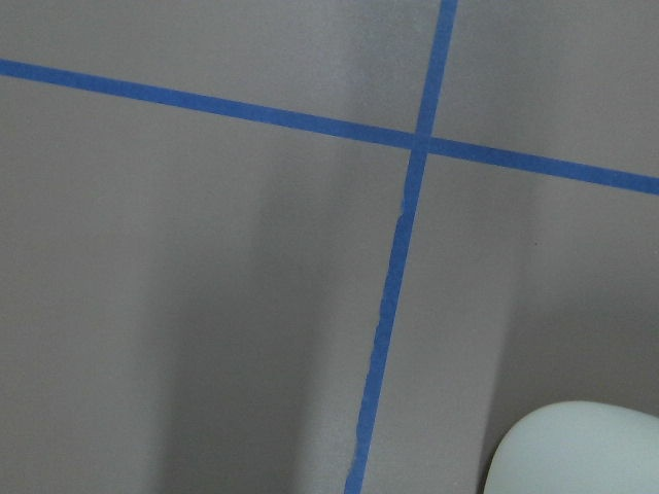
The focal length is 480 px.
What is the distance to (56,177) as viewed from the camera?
29.9cm

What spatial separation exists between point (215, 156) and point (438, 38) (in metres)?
0.15

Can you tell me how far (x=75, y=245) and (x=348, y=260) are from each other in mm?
171

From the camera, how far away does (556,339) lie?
0.29 m

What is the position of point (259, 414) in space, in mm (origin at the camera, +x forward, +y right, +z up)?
(292, -43, -104)

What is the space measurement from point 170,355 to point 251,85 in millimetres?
174

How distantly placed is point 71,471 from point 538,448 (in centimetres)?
28.1

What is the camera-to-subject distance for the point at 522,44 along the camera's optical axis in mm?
288

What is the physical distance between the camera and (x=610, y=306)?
285 mm

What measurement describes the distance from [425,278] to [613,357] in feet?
0.40

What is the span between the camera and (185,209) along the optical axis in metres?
0.29

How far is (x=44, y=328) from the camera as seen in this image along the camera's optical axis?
0.978 ft

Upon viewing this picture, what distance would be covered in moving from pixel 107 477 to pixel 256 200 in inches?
7.71

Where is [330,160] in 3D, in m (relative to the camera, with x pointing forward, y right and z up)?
(0.292, 0.000, 0.052)

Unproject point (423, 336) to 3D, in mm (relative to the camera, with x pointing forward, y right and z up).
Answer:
(289, 56, -55)

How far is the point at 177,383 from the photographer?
294 millimetres

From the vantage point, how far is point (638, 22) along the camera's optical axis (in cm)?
28.6

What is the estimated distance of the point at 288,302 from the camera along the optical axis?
0.29 meters
